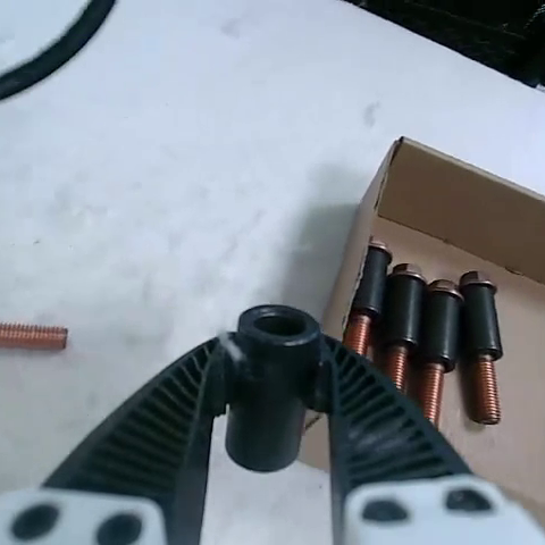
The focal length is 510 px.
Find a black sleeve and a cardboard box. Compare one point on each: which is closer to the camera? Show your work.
Black sleeve: pixel (267, 412), depth ~ 12.6 cm
Cardboard box: pixel (492, 209), depth ~ 25.7 cm
Comparison: 12.6 < 25.7
Answer: black sleeve
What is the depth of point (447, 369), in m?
0.23
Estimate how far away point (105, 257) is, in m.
0.23
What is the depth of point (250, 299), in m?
0.23
